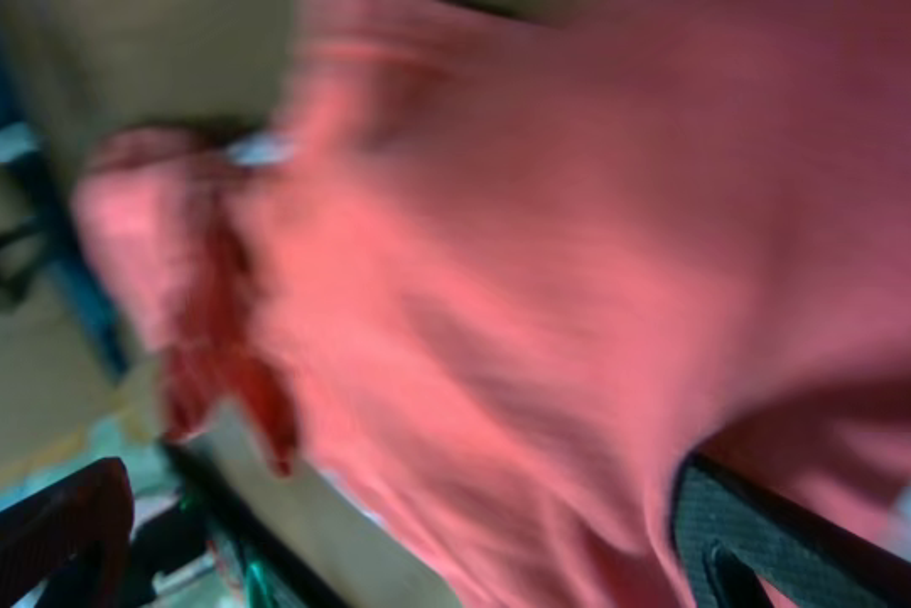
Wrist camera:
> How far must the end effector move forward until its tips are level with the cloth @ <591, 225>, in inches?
0.6 inches
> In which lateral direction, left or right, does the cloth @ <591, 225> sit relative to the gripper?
right
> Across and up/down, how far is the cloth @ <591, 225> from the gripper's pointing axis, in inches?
right by 1.3 inches, up by 1.8 inches
